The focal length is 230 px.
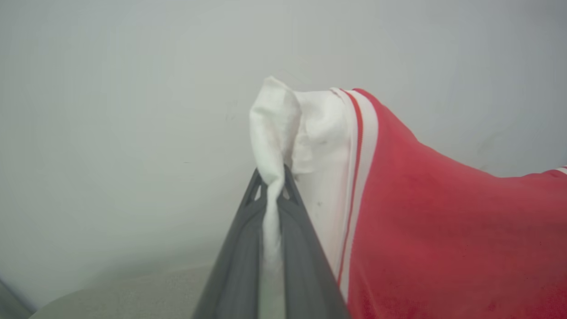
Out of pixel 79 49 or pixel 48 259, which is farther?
pixel 48 259

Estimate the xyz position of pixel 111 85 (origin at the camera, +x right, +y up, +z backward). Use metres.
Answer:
(-0.335, 0.144, -0.421)

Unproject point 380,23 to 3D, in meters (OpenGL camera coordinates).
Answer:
(0.198, 0.279, -0.446)

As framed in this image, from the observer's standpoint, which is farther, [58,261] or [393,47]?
[58,261]

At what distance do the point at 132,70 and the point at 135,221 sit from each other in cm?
35.8

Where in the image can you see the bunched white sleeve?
(283, 129)

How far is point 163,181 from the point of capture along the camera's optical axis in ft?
1.687

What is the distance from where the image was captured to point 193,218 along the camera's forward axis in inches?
22.19

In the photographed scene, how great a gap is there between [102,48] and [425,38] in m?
0.649

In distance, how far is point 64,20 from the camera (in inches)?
14.47

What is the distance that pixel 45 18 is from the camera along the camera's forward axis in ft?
1.186

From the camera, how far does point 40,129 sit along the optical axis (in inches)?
17.08

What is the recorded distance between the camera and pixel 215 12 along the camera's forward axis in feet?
1.308

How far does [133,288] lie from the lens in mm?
394

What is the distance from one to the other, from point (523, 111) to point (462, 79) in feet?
0.771

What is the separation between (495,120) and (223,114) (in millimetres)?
692

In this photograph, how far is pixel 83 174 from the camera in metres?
0.484

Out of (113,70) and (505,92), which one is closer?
(113,70)
